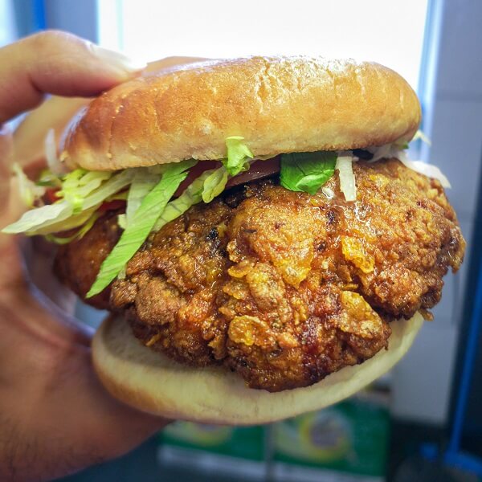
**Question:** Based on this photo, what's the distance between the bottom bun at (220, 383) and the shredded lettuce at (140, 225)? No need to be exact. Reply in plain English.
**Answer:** approx 2 inches

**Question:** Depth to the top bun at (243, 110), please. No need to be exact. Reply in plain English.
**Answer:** Its depth is about 8 inches.

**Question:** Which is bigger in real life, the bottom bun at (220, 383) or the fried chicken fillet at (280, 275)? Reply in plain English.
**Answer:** Probably the fried chicken fillet.

